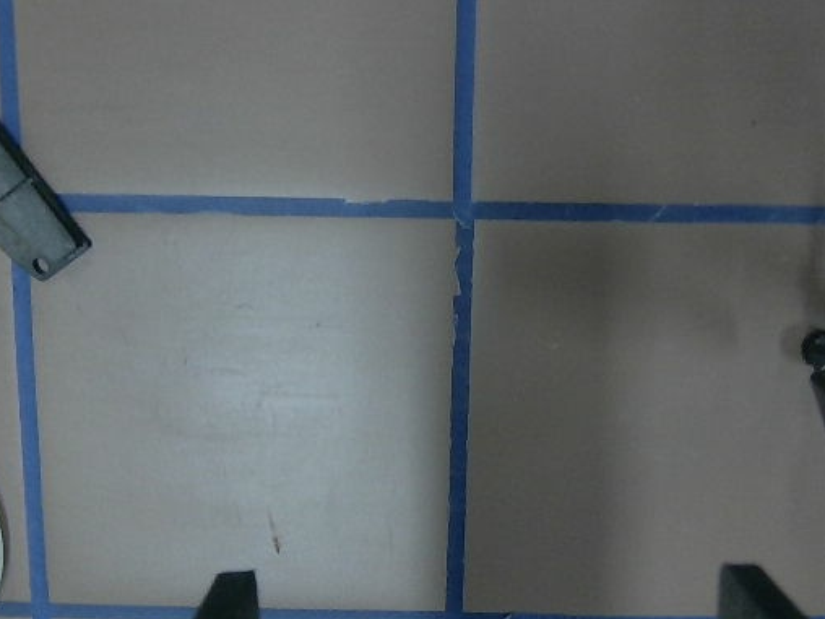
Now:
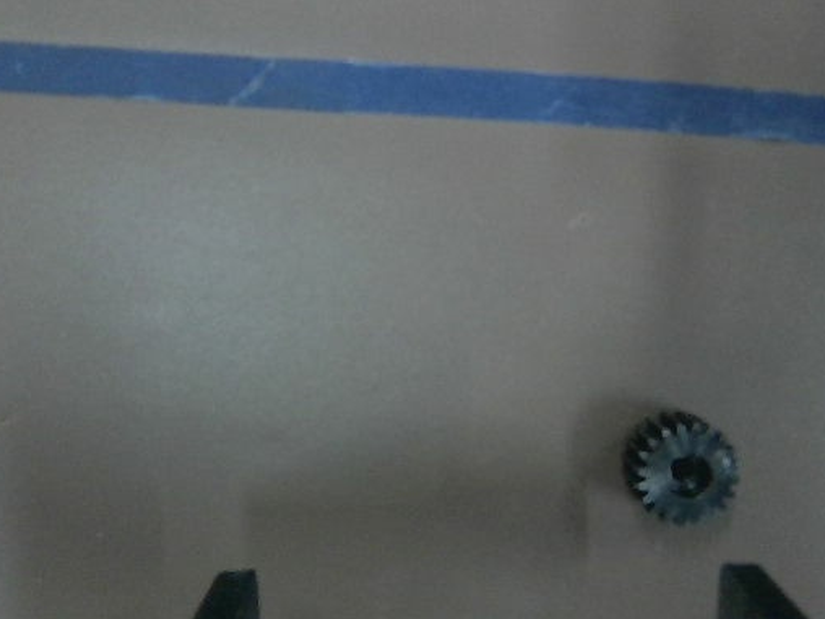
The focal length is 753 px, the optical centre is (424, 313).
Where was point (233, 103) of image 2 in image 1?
[649, 218]
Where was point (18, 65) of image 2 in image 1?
[567, 208]
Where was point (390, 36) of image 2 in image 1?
[710, 190]
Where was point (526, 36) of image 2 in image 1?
[762, 188]
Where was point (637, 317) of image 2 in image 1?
[805, 293]
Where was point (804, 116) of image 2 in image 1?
out of view
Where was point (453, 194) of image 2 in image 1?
[733, 249]
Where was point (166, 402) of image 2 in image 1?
[619, 335]
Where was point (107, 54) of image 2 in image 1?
[601, 202]
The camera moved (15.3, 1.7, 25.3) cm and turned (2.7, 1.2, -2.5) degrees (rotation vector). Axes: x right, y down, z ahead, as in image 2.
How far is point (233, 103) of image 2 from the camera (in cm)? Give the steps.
In image 1: (649, 218)
Lens distortion: small
With the camera's turn undone = (649, 218) rotated by (-2.7, -1.2, 2.5) degrees = (634, 264)
Parallax in x = 634 − 233 = 401 px
Pixels from centre = 634 − 424 = 210 px
Depth = (focal length × move right − pixels from centre × move ahead) / parallax = (753 × 15.3 − 210 × 25.3) / 401 = (11520.9 − 5313) / 401 = 6207.9 / 401 = 15.5 cm
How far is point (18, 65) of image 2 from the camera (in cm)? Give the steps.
In image 1: (567, 208)
Lens distortion: small
With the camera's turn undone = (567, 208) rotated by (-2.7, -1.2, 2.5) degrees = (554, 250)
Parallax in x = 554 − 18 = 536 px
Pixels from centre = 554 − 424 = 130 px
Depth = (focal length × move right − pixels from centre × move ahead) / parallax = (753 × 15.3 − 130 × 25.3) / 536 = (11520.9 − 3289) / 536 = 8231.9 / 536 = 15.4 cm
